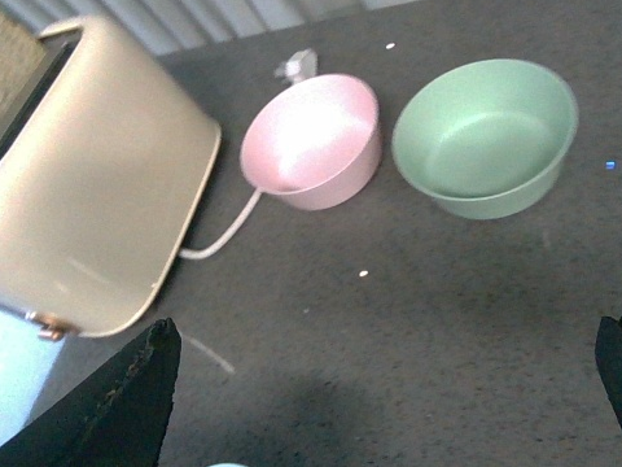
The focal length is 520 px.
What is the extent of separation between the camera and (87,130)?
37.3 centimetres

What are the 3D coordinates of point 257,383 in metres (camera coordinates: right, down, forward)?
(-0.037, 0.104, 0.365)

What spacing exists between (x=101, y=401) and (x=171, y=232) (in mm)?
370

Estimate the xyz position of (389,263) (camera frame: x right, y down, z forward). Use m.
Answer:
(0.055, 0.021, 0.362)

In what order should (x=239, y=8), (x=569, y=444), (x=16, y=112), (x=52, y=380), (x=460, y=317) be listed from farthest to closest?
(x=239, y=8) > (x=52, y=380) > (x=16, y=112) > (x=460, y=317) > (x=569, y=444)

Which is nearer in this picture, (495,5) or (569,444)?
(569,444)

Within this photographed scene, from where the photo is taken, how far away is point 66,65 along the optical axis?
380 millimetres

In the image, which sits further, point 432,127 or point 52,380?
point 52,380

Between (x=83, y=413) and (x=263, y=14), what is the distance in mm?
571

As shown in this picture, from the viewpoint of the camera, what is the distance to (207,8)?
1.938ft

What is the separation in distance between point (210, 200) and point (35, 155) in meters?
0.16

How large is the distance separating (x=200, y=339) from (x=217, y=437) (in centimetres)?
7.7

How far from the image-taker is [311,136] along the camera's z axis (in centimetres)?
44.5

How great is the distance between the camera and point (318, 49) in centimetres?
52.0

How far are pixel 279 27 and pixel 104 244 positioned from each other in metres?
0.33

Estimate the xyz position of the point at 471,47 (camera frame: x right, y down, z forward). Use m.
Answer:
(0.137, -0.159, 0.430)

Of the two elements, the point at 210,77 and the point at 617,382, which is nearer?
the point at 617,382

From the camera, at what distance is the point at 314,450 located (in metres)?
0.32

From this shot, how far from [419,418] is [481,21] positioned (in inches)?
13.21

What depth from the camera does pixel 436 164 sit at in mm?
377

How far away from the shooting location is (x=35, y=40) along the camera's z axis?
0.42 metres

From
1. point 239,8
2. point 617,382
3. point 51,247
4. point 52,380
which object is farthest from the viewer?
point 239,8

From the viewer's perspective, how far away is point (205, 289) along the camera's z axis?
427 mm
